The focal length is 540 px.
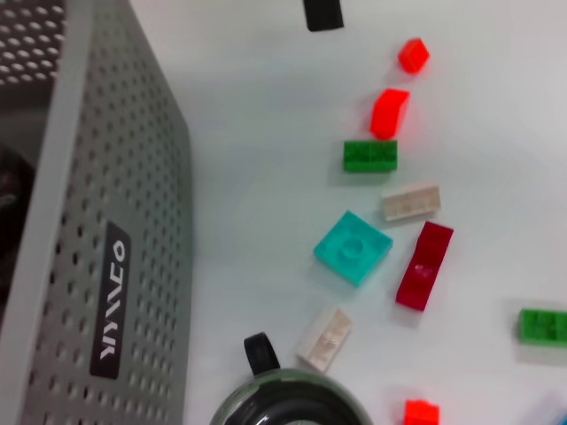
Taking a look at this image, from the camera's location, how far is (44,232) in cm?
15.9

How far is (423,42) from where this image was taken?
1.176 ft

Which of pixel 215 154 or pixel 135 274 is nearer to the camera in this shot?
pixel 135 274

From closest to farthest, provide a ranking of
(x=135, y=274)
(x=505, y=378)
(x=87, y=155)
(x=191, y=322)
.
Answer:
(x=87, y=155) → (x=135, y=274) → (x=505, y=378) → (x=191, y=322)

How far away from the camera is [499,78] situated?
335mm

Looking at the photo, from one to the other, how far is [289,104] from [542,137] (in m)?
0.153

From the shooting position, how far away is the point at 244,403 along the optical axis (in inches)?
9.54

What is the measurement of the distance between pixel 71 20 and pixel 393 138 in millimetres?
198

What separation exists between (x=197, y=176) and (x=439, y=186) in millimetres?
148

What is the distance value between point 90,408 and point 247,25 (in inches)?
11.65

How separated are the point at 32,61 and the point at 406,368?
0.284m

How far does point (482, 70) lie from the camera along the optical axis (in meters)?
0.340

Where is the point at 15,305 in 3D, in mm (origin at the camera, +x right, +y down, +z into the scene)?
(-72, 25, 150)

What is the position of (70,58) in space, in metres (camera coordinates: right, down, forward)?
(-0.072, -0.055, 0.189)

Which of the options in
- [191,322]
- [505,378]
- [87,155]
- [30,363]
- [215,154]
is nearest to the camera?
[30,363]

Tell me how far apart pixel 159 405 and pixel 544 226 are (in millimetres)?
215

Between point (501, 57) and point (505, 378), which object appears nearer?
point (505, 378)

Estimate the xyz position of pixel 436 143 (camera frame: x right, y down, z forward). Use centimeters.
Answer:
(9.5, -4.3, 32.3)

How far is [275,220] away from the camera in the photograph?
31.9 centimetres

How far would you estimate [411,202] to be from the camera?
0.305 metres

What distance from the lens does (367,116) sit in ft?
1.116

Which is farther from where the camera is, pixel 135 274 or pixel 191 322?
pixel 191 322

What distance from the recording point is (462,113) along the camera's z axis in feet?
1.079
